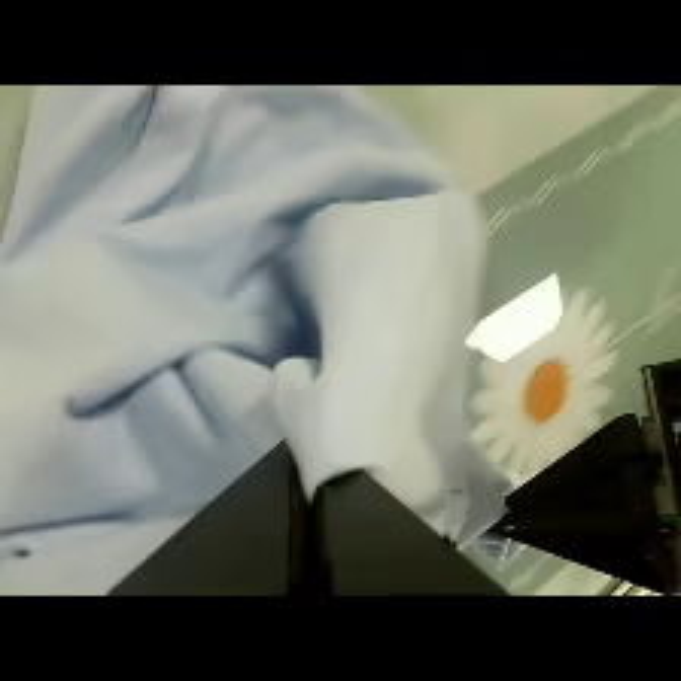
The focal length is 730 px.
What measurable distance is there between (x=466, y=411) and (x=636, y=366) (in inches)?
5.80

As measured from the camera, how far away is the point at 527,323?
0.418 meters

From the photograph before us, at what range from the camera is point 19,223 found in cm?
26.4

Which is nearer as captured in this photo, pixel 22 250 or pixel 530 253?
pixel 22 250

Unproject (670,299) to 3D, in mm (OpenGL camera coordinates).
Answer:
(232, 35, -481)

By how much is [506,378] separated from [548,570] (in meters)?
0.142

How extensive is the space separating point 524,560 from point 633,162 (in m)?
0.250

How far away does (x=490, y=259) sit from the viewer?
0.389 meters

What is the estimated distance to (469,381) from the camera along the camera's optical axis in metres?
0.407

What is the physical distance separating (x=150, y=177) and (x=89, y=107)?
0.033m

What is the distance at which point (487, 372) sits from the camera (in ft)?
1.351

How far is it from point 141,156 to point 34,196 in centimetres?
4.3

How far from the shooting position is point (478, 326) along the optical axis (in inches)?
15.69

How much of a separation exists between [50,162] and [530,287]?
263 mm

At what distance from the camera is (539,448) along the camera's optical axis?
45.2 centimetres

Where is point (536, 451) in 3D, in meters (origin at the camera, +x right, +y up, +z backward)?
(0.136, -0.061, -0.452)

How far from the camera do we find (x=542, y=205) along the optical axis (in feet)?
1.302

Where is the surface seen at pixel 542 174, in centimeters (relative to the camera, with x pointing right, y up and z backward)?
(12.0, 9.5, -39.0)

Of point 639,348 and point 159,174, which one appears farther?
point 639,348

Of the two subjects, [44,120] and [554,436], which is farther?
[554,436]

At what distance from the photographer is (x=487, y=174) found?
37.0cm
